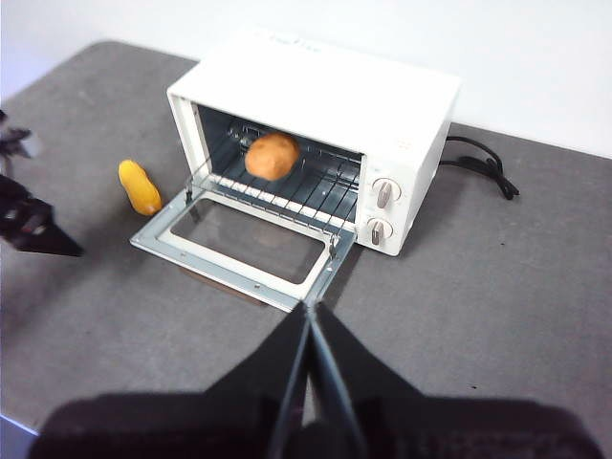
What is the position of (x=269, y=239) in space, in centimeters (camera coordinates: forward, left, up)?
(69.0, 7.1, -1.8)

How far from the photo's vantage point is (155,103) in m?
0.923

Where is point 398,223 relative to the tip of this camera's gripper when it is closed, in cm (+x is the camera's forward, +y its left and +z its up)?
(45.2, -11.5, 3.2)

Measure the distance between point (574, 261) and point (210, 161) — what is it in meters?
0.591

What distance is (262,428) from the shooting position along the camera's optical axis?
6.1cm

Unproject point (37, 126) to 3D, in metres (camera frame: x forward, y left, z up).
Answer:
(0.863, 0.550, 0.202)

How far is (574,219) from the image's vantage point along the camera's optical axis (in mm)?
728

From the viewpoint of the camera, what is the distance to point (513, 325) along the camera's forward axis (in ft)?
1.969

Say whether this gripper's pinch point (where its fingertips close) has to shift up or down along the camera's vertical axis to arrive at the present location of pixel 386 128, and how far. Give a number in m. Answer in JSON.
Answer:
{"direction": "up", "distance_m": 0.151}

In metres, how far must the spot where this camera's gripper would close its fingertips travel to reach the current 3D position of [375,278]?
0.524

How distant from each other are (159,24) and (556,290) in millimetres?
988

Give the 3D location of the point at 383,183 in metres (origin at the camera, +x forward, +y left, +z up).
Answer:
(0.539, -0.088, 0.056)

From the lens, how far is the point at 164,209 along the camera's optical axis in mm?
683

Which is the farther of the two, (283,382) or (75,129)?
(75,129)

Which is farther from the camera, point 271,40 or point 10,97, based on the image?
point 10,97

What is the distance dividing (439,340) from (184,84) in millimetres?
497

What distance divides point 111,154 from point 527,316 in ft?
2.487

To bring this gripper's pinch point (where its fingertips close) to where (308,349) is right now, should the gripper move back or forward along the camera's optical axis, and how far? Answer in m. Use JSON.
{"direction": "back", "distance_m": 0.022}

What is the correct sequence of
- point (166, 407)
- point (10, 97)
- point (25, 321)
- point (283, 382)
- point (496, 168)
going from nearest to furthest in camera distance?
point (166, 407) < point (283, 382) < point (25, 321) < point (496, 168) < point (10, 97)

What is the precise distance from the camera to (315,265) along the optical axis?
2.120 feet

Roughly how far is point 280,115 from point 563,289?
48.2cm

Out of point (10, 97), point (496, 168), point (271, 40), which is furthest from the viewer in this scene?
point (10, 97)

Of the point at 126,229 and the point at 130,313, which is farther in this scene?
the point at 126,229

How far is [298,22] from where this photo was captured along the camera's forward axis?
87.7 centimetres

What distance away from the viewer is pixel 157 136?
33.58 inches

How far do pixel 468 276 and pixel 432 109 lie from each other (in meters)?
0.256

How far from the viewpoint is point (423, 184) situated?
61.4 centimetres
